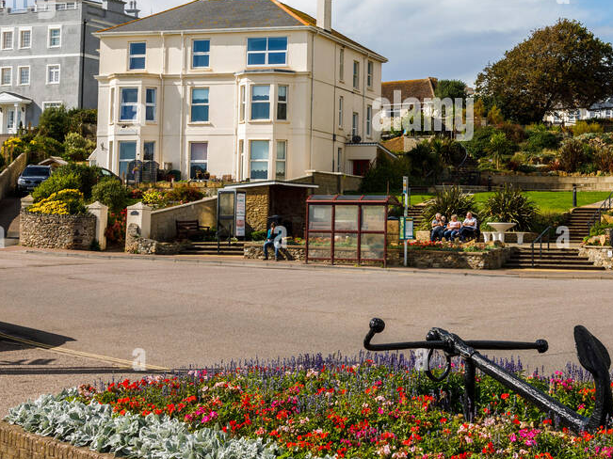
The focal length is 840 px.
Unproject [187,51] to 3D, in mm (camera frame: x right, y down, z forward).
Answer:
(-6292, -9565, 45419)

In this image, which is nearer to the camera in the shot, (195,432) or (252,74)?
(195,432)

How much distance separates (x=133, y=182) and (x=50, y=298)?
24.3 meters

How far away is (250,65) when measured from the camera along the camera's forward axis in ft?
145

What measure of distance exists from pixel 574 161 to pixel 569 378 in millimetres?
45425

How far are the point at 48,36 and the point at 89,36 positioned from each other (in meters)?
3.23

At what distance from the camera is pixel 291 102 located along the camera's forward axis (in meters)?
42.7

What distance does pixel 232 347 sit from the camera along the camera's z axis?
13.2 meters

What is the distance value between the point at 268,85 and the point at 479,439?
38087 millimetres

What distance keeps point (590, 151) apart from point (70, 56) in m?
37.6

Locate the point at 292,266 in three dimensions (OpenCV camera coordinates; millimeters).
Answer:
(-438, 1232, 28803)

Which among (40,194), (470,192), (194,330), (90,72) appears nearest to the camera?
(194,330)

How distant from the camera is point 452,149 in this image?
49940mm

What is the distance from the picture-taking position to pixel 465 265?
94.2 ft

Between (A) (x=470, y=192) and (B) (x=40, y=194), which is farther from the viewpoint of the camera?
(A) (x=470, y=192)

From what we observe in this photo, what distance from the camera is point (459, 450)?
18.3 feet

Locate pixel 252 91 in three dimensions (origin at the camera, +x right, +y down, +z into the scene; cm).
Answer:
(-272, -707, 4317)

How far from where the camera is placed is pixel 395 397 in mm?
7037

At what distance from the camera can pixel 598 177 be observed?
47.2 meters

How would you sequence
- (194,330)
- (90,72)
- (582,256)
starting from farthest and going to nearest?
(90,72), (582,256), (194,330)

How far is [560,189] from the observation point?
47.4 m

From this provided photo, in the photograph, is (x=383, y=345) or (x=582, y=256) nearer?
(x=383, y=345)

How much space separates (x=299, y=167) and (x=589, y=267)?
18485 millimetres
